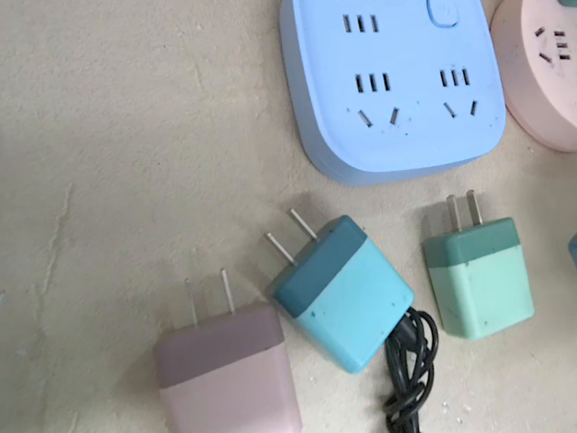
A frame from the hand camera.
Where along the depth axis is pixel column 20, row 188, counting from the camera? roughly 190 mm
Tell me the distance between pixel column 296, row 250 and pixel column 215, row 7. roughly 106 mm
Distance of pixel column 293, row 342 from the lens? roughly 200 mm
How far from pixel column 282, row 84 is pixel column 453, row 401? roughly 159 mm
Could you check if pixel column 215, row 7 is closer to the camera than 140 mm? no
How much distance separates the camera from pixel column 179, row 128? roughly 203 mm
